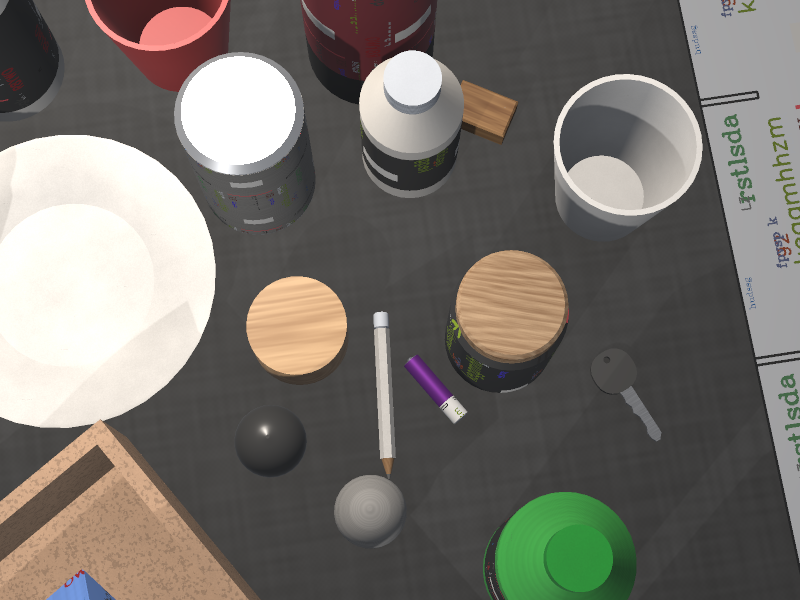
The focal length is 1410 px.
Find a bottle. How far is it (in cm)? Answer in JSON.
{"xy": [410, 124], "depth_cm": 73.6}
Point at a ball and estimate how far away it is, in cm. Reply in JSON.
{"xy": [270, 441], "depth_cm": 75.8}
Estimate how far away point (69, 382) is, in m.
0.80
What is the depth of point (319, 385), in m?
0.81
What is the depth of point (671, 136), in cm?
76.9
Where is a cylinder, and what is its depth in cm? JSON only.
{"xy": [298, 330], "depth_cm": 77.6}
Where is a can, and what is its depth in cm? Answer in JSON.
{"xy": [247, 141], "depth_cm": 70.8}
